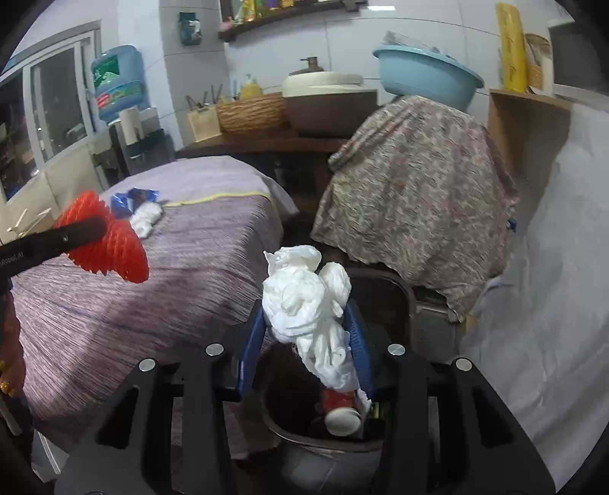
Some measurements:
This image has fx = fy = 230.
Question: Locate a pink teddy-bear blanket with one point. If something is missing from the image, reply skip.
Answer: skip

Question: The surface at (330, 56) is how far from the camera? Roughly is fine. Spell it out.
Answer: seventy-six centimetres

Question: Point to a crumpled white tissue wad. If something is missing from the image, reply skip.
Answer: (304, 297)

